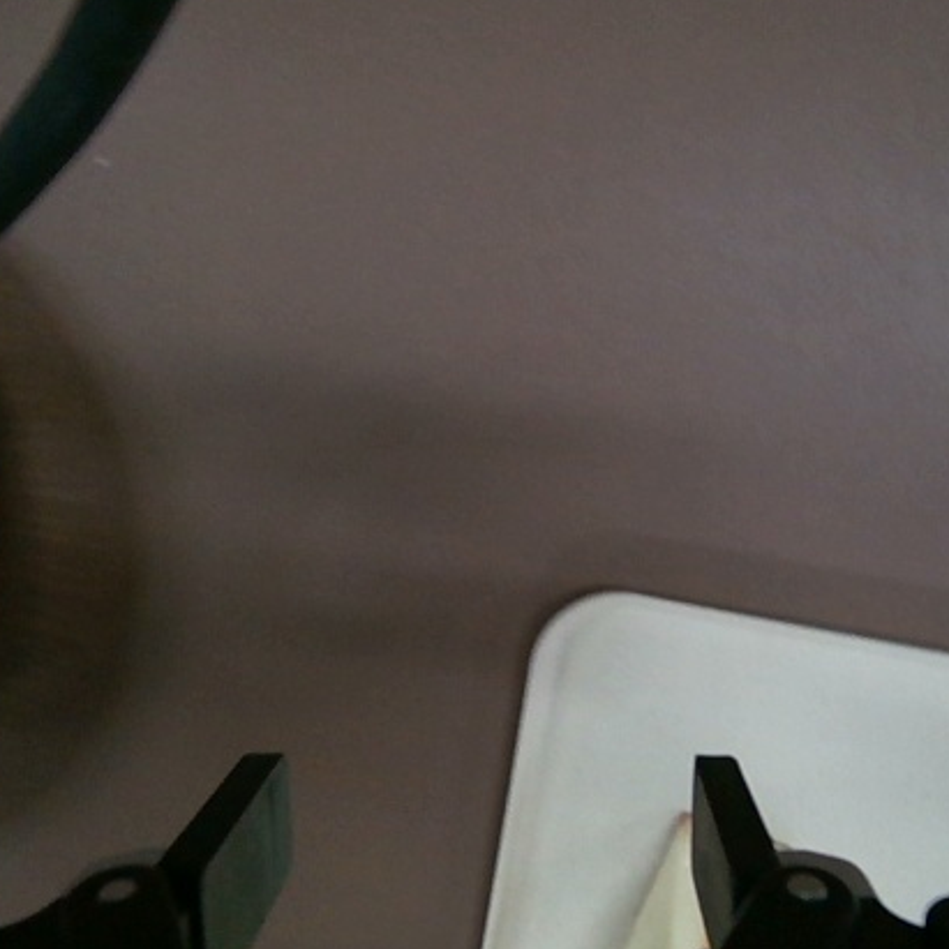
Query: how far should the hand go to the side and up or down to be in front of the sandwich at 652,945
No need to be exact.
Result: 5 centimetres right and 16 centimetres down should do it.
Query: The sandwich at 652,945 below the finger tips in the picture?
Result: Yes.
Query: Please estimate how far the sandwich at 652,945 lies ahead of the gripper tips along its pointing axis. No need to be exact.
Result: 17 centimetres from the fingertips.
